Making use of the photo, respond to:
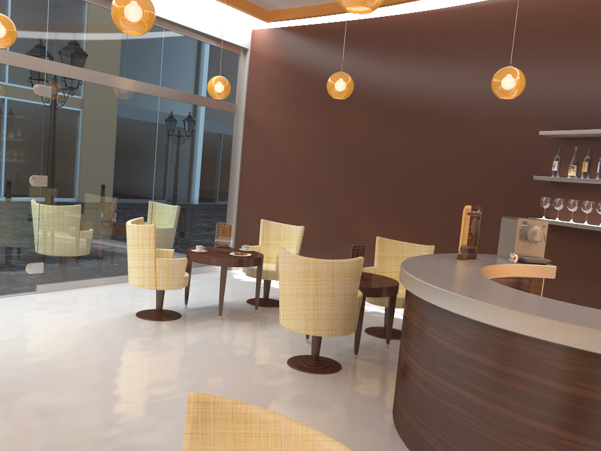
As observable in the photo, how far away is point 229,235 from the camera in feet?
21.4

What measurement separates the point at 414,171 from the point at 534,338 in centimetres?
485

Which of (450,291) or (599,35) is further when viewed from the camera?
(599,35)

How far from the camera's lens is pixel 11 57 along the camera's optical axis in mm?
6037

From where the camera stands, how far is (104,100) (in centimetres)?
703

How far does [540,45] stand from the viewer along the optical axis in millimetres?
6032

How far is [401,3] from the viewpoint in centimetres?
715

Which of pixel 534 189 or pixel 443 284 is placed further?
pixel 534 189

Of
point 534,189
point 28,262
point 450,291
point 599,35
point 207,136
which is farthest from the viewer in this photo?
point 207,136

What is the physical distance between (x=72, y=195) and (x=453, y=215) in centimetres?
456

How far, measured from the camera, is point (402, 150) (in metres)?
7.40

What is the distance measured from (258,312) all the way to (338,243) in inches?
75.1

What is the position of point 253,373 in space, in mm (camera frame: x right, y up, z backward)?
(-378, -1201, -4612)

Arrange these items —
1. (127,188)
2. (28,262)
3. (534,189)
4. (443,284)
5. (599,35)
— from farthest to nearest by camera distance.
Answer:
(127,188) > (28,262) > (534,189) > (599,35) > (443,284)

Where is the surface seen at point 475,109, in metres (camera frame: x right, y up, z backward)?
(2.03, 1.35, -6.66)

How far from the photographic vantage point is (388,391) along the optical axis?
450 centimetres

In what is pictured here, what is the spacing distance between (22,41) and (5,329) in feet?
10.1

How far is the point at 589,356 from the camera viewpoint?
2.44 meters

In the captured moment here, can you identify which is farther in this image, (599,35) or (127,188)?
(127,188)

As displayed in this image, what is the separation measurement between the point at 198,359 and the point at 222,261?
1465 millimetres

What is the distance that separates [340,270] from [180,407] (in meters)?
1.58

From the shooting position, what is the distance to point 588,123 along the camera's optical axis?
5534mm

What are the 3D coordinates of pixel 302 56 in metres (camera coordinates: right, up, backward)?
(0.03, 2.47, -8.39)
